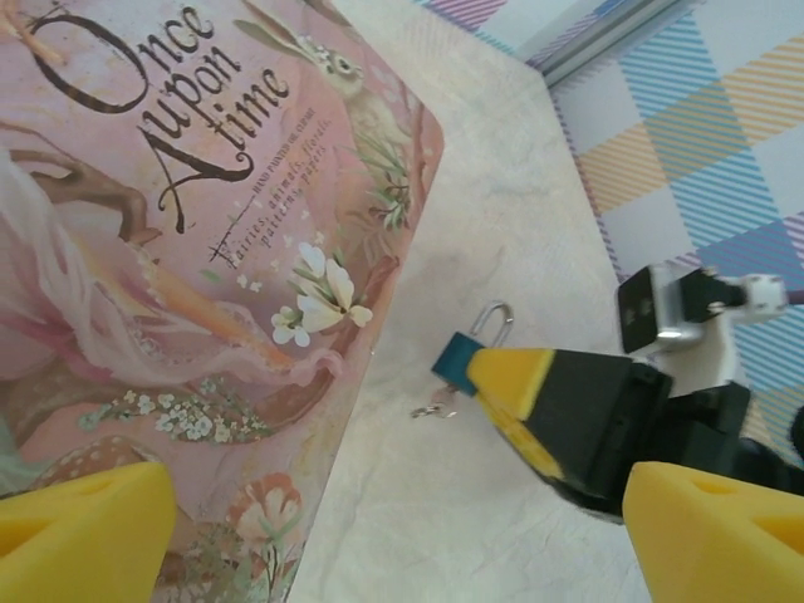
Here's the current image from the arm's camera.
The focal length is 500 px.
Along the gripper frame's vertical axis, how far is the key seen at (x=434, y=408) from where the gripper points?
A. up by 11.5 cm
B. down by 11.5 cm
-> B
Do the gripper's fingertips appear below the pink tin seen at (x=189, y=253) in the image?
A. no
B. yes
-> B
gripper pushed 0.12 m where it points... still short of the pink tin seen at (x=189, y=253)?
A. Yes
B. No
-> B
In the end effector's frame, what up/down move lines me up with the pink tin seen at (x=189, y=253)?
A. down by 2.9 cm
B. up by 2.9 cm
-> B
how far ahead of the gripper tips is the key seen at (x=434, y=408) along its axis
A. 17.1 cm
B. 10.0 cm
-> A
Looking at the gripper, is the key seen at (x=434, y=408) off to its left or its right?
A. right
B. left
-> A
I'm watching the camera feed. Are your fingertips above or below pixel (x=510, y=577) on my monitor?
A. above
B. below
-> A
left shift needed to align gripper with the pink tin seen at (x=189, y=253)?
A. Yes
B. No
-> A
